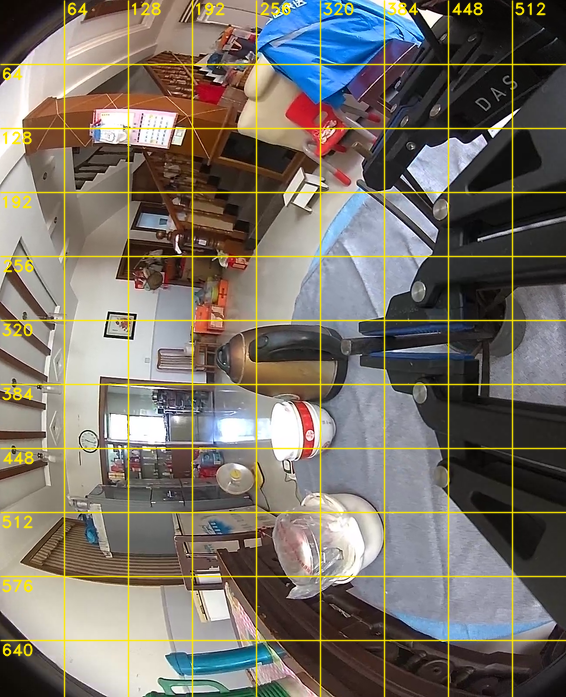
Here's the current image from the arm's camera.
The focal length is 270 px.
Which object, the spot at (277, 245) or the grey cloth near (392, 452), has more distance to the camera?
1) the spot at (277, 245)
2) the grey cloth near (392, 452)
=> 1
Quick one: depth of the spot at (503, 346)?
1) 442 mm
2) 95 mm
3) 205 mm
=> 3
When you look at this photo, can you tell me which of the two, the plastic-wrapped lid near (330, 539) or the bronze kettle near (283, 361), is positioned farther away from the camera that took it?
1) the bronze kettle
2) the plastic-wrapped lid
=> 1
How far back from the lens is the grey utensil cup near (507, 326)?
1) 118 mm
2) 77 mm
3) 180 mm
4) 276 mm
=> 3
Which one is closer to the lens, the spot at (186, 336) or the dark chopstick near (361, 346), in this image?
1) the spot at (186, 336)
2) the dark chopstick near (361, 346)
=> 2
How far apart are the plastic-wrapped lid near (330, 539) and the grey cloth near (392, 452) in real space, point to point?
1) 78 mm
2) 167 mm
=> 2
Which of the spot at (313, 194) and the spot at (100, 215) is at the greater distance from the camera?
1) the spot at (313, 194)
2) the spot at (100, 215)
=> 2
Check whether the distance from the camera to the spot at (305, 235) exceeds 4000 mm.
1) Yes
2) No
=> 2
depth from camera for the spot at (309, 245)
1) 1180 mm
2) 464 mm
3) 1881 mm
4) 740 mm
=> 3
